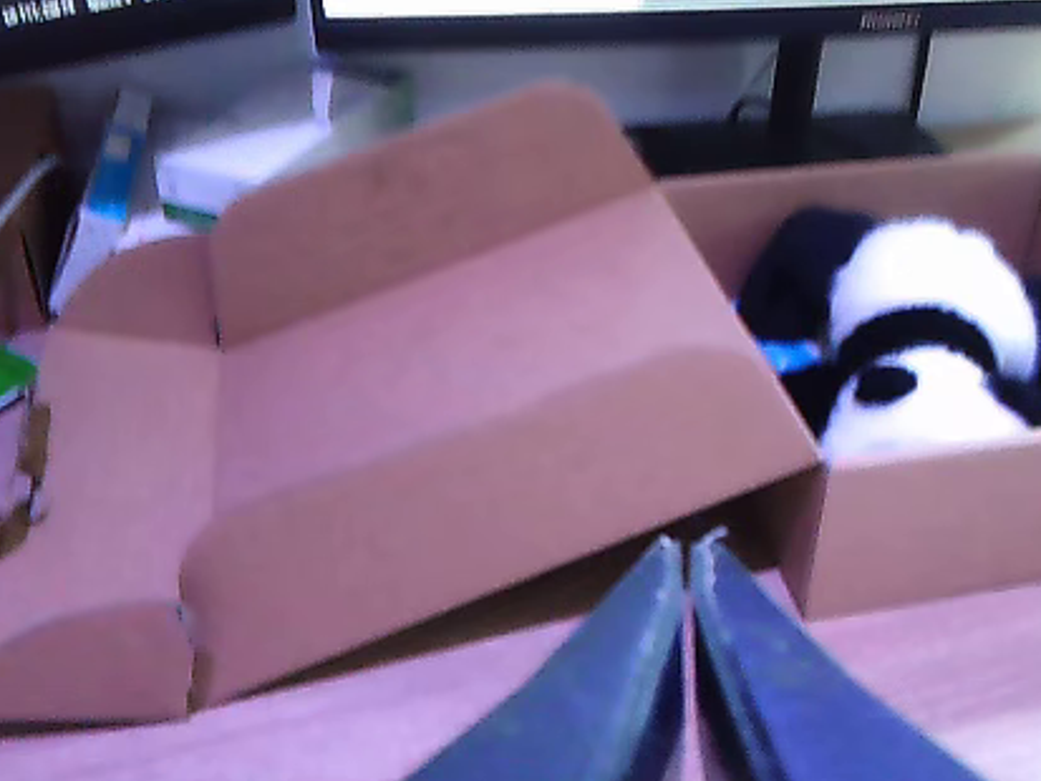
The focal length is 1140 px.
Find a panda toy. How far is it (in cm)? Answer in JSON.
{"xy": [928, 328], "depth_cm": 44.0}
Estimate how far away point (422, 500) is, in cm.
33.9
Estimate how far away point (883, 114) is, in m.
0.748
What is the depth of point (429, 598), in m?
0.343
